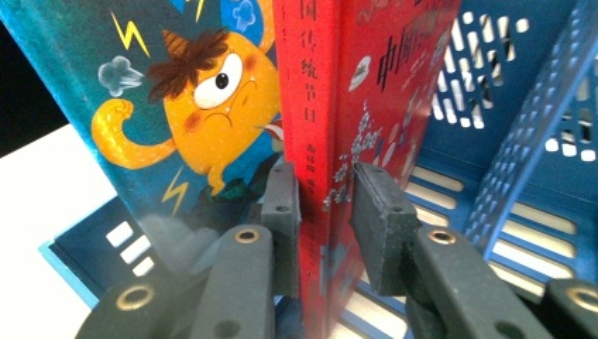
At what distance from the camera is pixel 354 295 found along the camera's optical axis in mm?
204

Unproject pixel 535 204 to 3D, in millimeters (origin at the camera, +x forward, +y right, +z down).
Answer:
(251, 195, 29)

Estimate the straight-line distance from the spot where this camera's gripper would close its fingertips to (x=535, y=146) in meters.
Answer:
0.086

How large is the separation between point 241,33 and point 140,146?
8.0 centimetres

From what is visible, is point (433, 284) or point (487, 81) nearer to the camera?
point (433, 284)

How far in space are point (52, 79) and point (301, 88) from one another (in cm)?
10.1

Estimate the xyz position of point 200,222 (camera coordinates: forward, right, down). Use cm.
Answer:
(18.9, -6.0, 3.3)

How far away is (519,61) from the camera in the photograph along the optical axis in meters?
0.207

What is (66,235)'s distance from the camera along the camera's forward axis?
0.479 feet

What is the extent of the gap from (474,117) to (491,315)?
236 millimetres

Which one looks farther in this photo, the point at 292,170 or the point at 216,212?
the point at 216,212

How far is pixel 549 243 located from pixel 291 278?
9.55 inches

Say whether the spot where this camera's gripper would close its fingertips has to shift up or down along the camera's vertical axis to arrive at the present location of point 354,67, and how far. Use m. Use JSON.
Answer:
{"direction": "up", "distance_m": 0.032}

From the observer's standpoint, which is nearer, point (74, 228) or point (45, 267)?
point (74, 228)

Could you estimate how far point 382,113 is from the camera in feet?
0.397

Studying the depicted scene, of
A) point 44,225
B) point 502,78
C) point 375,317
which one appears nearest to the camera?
point 375,317

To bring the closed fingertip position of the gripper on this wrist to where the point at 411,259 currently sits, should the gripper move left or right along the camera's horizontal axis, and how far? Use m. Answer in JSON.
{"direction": "right", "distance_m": 0.018}

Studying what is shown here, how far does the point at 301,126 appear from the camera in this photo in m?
0.085

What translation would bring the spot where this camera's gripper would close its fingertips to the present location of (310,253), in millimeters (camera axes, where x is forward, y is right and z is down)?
(8, -4, 27)

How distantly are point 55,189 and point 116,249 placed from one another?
0.180 m

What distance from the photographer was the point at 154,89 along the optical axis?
0.466 feet

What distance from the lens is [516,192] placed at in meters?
0.119

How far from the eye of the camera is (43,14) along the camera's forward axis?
0.347 ft

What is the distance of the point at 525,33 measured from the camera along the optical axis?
0.196 m

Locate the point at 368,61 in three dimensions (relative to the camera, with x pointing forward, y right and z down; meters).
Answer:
(0.084, 0.019, -0.029)

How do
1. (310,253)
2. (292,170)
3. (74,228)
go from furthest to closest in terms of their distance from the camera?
(74,228)
(310,253)
(292,170)

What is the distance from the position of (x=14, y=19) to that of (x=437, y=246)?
146mm
